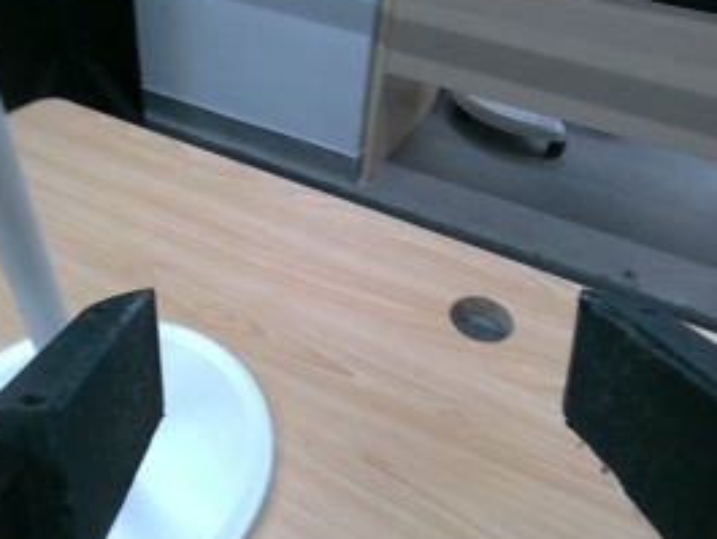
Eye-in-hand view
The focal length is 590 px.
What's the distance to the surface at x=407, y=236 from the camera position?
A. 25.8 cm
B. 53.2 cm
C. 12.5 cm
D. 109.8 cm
B
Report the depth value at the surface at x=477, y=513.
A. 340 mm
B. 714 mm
A
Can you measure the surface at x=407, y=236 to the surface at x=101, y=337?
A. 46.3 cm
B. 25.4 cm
A
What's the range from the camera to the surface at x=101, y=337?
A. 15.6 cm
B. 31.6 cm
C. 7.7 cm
C
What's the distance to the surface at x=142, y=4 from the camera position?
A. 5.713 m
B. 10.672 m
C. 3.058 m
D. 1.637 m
D
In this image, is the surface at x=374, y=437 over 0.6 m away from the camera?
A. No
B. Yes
A
